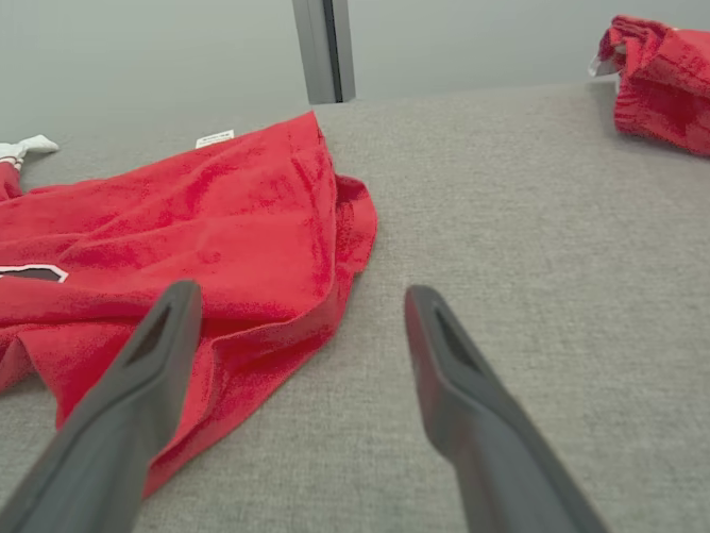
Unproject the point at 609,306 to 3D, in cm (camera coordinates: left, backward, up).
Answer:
(-9.1, -19.6, -1.4)

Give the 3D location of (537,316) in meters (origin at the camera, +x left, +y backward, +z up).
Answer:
(-0.065, -0.194, -0.018)

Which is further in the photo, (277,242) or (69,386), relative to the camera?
(277,242)

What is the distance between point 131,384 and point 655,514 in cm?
13.8

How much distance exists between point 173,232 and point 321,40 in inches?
19.67

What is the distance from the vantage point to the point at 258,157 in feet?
0.940

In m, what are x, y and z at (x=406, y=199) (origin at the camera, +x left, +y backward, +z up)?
(-0.025, -0.259, 0.033)

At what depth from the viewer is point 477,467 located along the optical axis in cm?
7.5

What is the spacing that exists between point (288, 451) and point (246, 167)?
0.167 meters

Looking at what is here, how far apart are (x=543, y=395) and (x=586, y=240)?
0.271 feet

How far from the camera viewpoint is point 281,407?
6.82 inches

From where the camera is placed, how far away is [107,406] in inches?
2.82

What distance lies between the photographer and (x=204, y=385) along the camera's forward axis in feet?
0.532

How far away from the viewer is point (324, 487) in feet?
0.501

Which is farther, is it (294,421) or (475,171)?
(475,171)

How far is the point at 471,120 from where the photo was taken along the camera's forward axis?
0.334 metres

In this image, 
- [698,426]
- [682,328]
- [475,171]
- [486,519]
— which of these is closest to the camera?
[486,519]

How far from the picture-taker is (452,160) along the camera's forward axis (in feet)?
0.944

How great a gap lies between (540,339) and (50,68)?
74.5 cm

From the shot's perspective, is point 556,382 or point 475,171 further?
point 475,171

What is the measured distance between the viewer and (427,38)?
630 millimetres

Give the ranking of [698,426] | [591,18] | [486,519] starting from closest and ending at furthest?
[486,519]
[698,426]
[591,18]

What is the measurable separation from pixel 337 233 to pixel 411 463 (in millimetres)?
100
